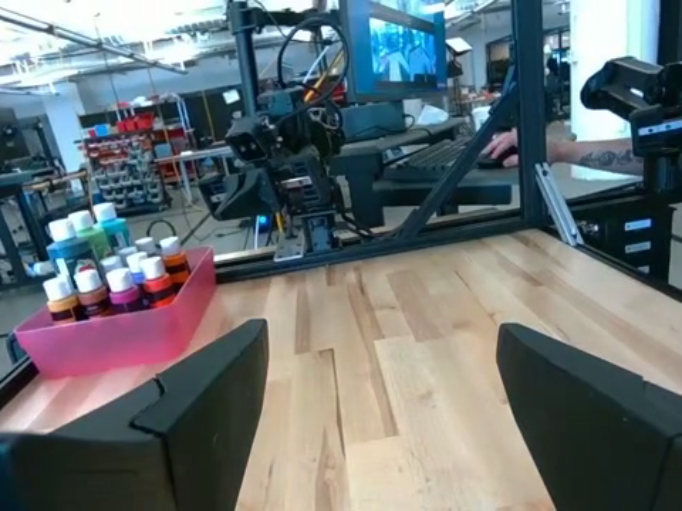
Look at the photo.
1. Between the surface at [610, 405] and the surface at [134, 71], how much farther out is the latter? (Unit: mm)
3362 millimetres
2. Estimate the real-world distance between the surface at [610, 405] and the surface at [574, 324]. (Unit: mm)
342 millimetres
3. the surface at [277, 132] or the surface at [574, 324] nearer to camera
the surface at [574, 324]
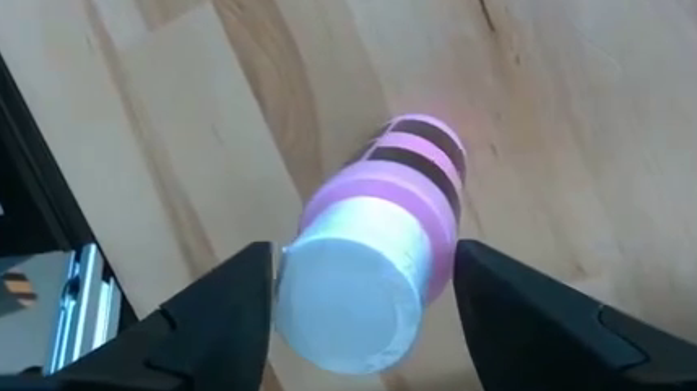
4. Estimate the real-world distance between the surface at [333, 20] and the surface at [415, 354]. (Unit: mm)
125 millimetres
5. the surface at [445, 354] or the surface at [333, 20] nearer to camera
the surface at [333, 20]
